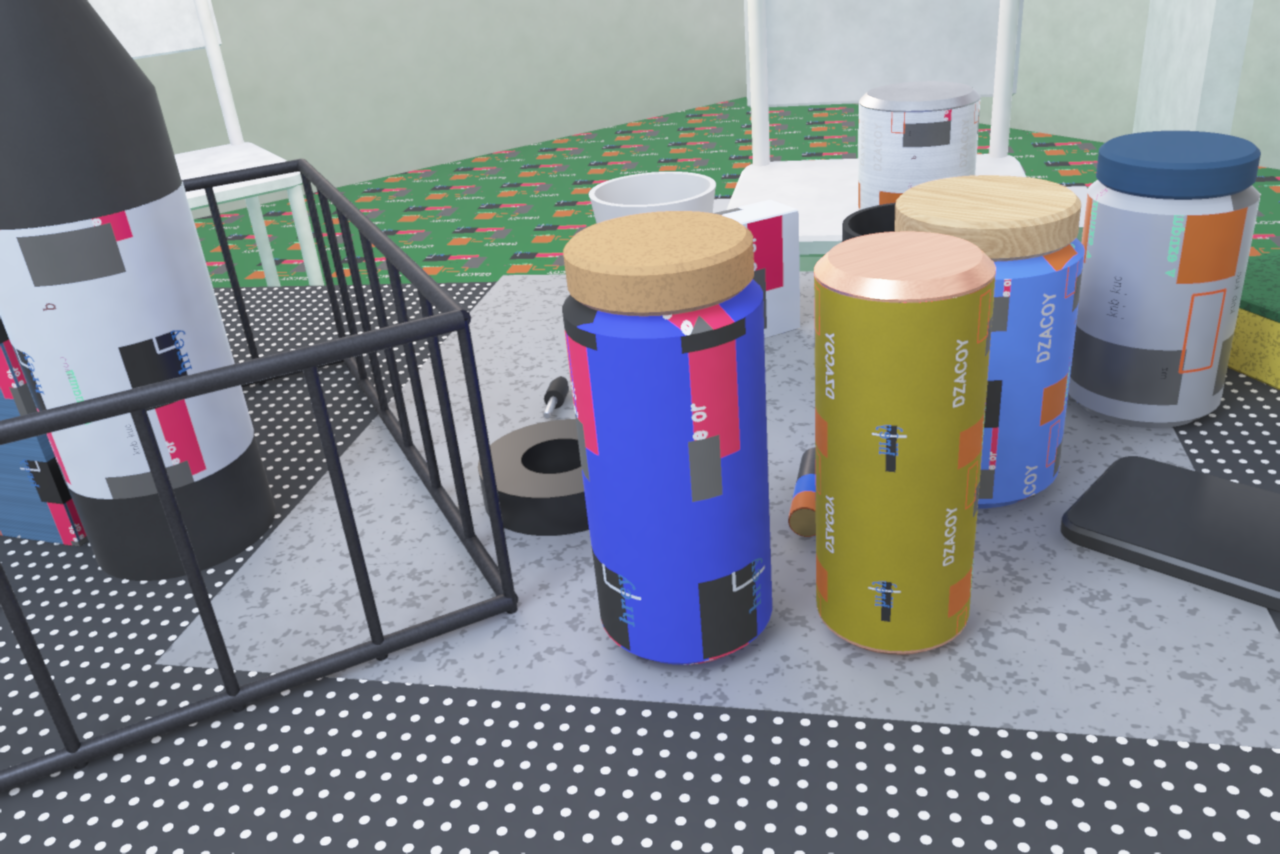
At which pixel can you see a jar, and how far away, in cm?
(672, 430), 31.1 cm

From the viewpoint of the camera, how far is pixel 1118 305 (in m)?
0.456

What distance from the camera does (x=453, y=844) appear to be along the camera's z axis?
0.300 meters

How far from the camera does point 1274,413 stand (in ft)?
1.574

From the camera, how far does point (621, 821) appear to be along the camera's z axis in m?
0.303

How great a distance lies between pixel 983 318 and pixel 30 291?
32.7 cm

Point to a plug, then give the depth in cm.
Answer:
(555, 395), 54.2 cm

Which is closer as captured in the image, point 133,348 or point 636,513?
point 636,513

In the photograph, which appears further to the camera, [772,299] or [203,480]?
[772,299]

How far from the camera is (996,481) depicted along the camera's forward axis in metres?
0.417

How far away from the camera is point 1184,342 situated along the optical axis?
1.478ft

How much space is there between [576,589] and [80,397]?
7.90 inches

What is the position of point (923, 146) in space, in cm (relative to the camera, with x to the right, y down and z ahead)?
(15.4, -15.3, 57.0)

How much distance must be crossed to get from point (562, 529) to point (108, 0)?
6.986ft

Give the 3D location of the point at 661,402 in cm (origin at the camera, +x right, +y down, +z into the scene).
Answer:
(0.6, -0.7, 30.7)

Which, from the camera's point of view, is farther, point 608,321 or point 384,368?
point 384,368

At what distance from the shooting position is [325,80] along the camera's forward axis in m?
3.676

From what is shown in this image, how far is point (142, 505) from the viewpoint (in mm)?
418

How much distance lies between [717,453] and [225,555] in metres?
0.238
